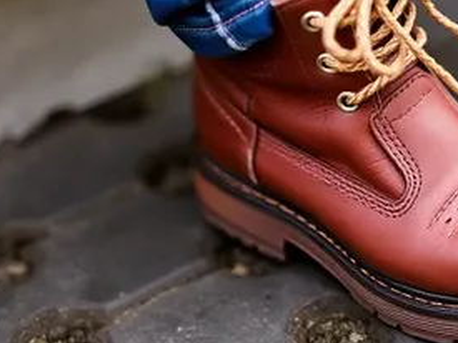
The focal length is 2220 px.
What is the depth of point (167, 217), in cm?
132.7
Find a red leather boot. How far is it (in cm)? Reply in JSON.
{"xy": [388, 150], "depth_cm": 119.7}
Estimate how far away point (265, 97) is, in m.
1.233
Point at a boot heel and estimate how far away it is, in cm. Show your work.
Location: (240, 220)
Edge pixels: (194, 183), (287, 253)
Size in the image = √((287 - 194)² + (253 - 183)²) = 116 px
Real size ≈ 6.7 cm
Depth = focal length · real size / size in the image = 2220 · 6.7 / 116 = 128.2 cm
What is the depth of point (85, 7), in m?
1.471
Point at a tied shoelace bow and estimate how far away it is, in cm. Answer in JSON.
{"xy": [392, 12], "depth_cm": 120.7}
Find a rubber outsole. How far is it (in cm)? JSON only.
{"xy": [395, 295], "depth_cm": 119.3}
